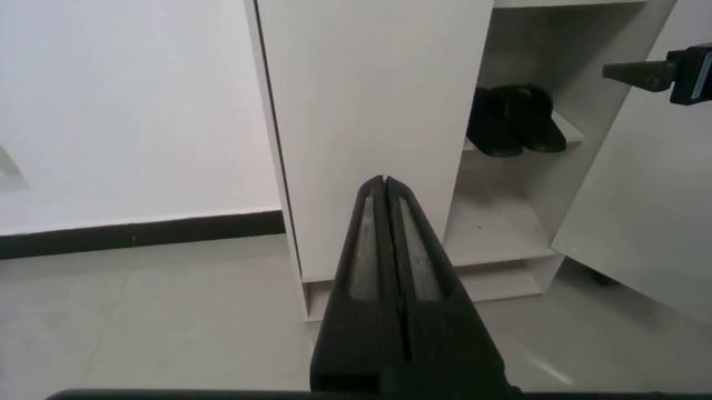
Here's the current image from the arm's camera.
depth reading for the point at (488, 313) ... 68.6 cm
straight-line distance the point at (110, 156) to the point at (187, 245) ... 22.8 cm
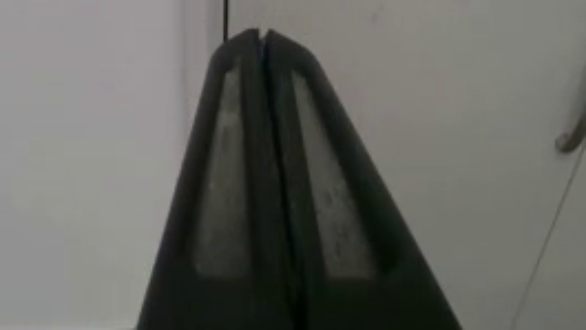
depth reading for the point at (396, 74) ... 40.8 cm
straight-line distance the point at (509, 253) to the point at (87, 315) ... 54.5 cm
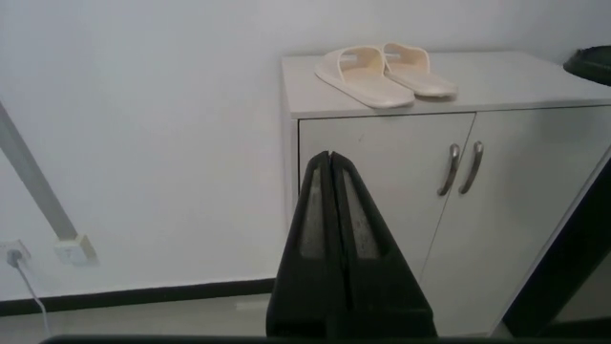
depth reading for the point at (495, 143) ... 43.1 cm
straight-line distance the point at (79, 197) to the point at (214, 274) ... 38.9 cm
